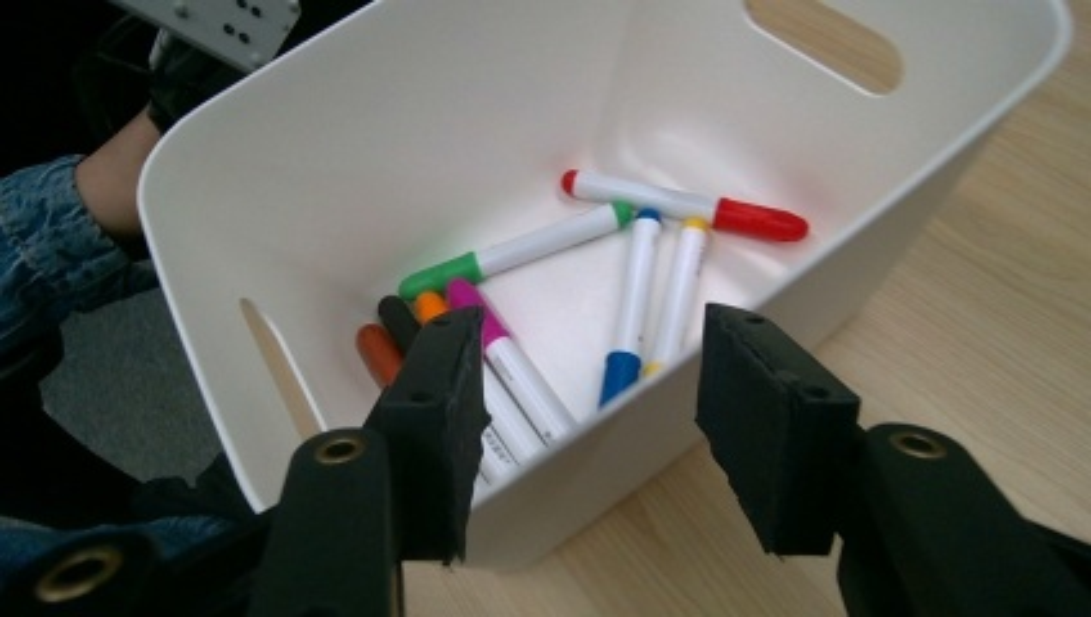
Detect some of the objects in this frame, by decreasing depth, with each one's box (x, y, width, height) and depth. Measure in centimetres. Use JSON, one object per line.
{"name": "green marker", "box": [399, 201, 237, 100], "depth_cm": 30.1}
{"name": "red marker", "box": [561, 170, 247, 72], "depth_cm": 29.0}
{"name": "orange marker", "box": [414, 291, 34, 33], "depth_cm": 29.0}
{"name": "yellow marker", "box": [643, 219, 67, 156], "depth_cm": 28.6}
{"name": "orange marker", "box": [355, 324, 49, 64], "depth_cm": 28.2}
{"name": "blue marker", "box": [600, 208, 61, 198], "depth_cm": 26.0}
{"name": "purple marker", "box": [448, 278, 128, 167], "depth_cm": 25.8}
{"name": "white plastic bin", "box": [142, 0, 928, 568], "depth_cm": 25.3}

